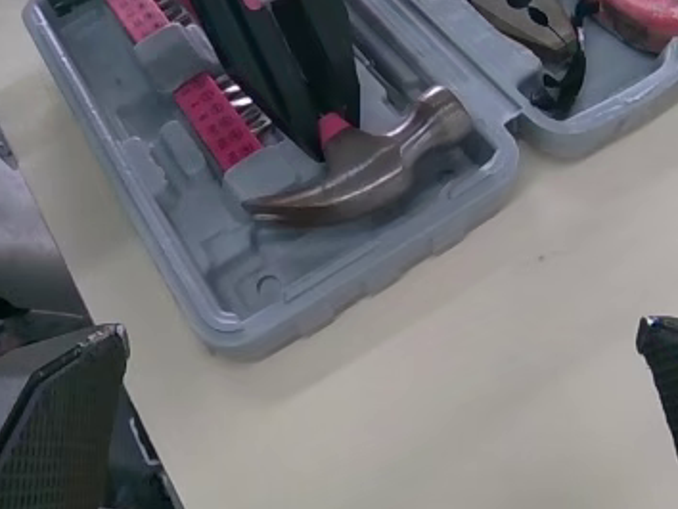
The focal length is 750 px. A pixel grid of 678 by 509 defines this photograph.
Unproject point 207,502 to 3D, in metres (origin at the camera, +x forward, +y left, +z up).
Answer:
(0.221, 0.039, -0.074)

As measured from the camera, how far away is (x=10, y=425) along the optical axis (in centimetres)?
6.9

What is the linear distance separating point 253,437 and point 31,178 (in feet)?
0.476

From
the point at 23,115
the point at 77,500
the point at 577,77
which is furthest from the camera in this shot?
the point at 23,115

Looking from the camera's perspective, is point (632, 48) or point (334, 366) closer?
point (334, 366)

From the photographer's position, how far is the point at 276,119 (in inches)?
9.47

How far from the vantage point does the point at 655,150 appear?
0.844ft

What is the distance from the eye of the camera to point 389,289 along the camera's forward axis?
0.247 m

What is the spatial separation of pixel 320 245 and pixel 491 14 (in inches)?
4.25

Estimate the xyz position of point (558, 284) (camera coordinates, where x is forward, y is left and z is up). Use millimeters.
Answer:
(239, -68, -9)

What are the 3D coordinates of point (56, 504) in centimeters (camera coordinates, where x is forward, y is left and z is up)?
(7.5, 2.9, -2.5)

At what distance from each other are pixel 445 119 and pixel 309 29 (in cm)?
5.1

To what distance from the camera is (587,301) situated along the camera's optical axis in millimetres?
235

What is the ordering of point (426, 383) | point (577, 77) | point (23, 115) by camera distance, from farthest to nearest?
point (23, 115), point (577, 77), point (426, 383)

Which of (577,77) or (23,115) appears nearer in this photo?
(577,77)

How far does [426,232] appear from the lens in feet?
0.764

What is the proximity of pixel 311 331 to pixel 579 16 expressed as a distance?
5.91 inches

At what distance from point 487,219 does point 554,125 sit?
3.7 centimetres

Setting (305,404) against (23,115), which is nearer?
(305,404)

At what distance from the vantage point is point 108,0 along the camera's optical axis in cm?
31.4

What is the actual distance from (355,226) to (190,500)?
0.327ft

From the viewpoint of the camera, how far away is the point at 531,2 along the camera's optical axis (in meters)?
0.276

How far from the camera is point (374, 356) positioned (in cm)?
23.6
